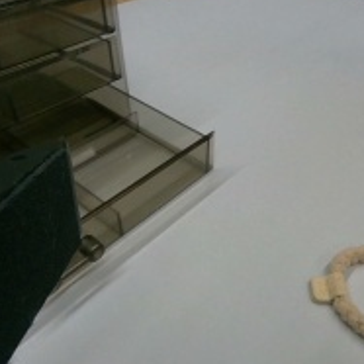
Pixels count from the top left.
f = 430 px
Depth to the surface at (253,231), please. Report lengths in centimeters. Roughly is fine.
24 cm
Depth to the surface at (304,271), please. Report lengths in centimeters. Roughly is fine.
22 cm
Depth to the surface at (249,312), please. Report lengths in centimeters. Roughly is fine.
20 cm
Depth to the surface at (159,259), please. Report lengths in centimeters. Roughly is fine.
23 cm
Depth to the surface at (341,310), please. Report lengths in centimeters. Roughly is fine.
19 cm
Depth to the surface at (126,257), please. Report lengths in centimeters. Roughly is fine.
23 cm
